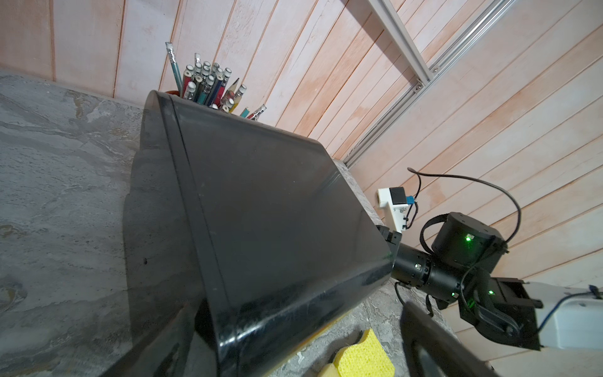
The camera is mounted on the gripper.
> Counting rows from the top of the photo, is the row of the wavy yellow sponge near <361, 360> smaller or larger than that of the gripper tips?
larger
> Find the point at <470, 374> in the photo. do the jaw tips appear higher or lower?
higher
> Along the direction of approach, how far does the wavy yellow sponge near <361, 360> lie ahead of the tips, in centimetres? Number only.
11.1
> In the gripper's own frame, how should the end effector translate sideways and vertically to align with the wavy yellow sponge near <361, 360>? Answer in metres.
right: 0.096, down: 0.259
